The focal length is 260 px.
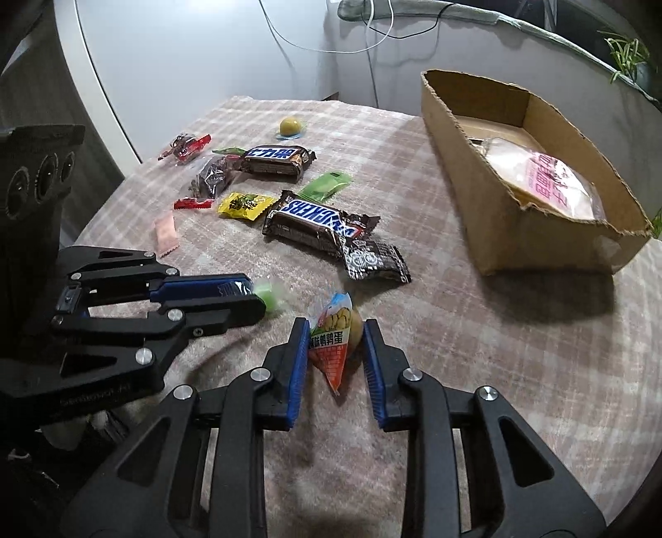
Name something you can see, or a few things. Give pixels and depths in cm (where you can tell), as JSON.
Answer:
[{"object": "quail egg snack packet", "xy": [333, 337], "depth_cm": 10.5}, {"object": "dark sachet", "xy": [372, 259], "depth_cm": 13.5}, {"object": "brown cardboard box", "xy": [517, 224], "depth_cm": 9.5}, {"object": "pink-labelled bag", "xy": [546, 182]}]

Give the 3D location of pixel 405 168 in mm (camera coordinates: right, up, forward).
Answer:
(64, 81, 208)

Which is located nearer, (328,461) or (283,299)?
(328,461)

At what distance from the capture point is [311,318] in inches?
5.41

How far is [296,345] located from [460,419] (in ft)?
0.214

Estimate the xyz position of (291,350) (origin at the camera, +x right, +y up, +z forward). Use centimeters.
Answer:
(-1.5, -3.3, 9.1)

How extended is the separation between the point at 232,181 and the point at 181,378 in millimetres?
183

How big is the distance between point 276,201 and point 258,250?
4.7 centimetres

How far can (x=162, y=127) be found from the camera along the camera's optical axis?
0.326 meters

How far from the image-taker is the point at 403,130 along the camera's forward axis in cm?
24.9

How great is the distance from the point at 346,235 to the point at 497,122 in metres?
0.295

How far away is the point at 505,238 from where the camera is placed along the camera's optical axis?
0.348ft

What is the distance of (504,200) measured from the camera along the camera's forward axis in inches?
3.87

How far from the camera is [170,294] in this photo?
0.112 metres

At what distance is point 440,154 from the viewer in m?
0.212

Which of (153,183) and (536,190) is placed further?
(153,183)

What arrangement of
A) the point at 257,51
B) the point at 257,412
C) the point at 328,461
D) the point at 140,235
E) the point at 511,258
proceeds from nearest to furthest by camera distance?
the point at 257,412, the point at 328,461, the point at 511,258, the point at 140,235, the point at 257,51

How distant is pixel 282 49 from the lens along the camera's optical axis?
44.1 cm
